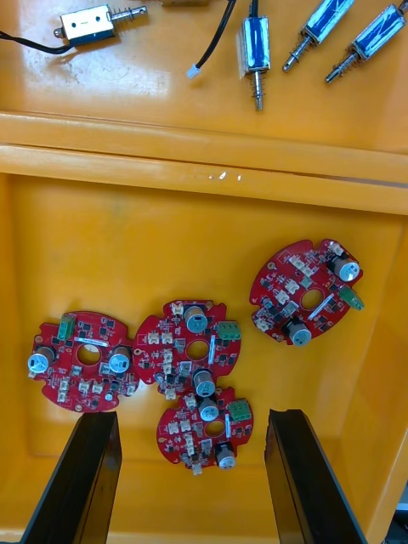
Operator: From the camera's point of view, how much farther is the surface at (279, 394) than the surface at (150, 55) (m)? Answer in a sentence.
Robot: That's about 0.089 metres.
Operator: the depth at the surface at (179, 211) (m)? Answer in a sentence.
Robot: It's 0.250 metres away.
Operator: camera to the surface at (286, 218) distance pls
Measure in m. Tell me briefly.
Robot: Looks like 0.254 metres.
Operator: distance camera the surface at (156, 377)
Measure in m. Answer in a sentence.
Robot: I'd estimate 0.275 metres.
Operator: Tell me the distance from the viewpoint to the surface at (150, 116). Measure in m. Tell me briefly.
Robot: 0.230 metres.
